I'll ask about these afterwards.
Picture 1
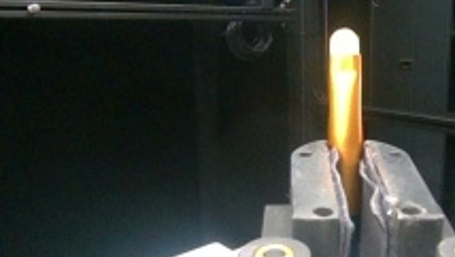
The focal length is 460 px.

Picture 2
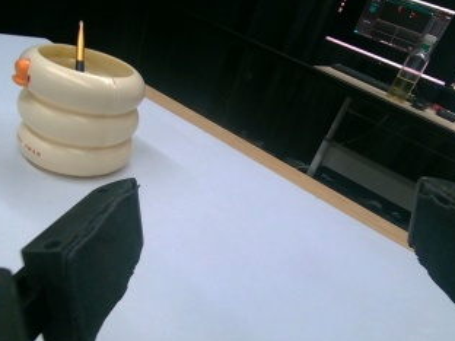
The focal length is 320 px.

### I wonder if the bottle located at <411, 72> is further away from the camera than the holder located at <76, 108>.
yes

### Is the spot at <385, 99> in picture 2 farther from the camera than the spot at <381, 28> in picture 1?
no

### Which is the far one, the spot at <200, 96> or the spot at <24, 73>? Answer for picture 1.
the spot at <200, 96>

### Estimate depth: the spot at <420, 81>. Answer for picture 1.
~1.5 metres

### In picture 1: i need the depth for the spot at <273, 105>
~1.6 metres

